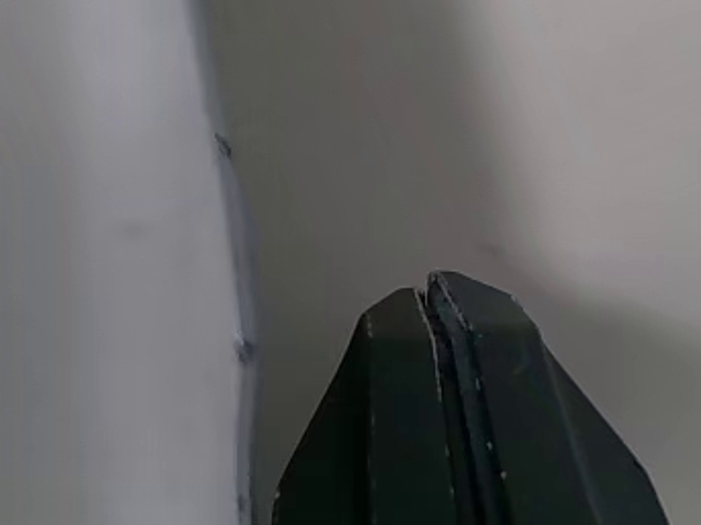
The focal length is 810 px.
**dist the point at (501, 133) to the point at (372, 346) in inches? Number only.**
1.8

**dist the point at (534, 472) to the point at (507, 17) in inches? Number only.**
2.9

**dist the point at (391, 370) to the point at (673, 329) in inches? Number only.**
1.8

